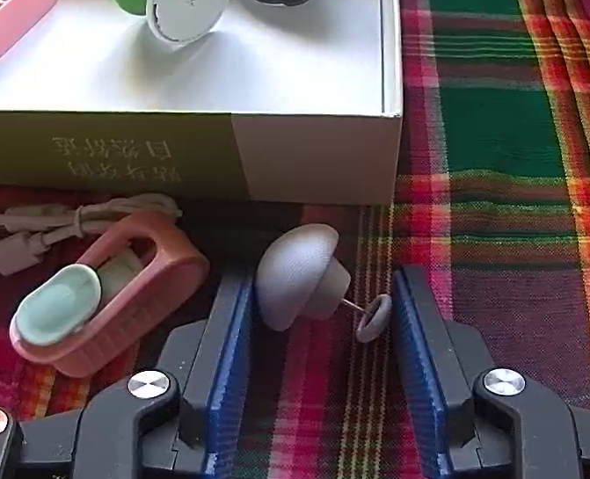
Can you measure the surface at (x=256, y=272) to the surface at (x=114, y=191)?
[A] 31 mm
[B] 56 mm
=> [B] 56 mm
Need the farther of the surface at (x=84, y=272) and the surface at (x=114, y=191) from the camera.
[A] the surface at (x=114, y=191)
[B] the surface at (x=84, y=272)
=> [A] the surface at (x=114, y=191)
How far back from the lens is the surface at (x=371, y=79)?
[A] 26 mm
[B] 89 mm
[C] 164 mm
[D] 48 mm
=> [C] 164 mm
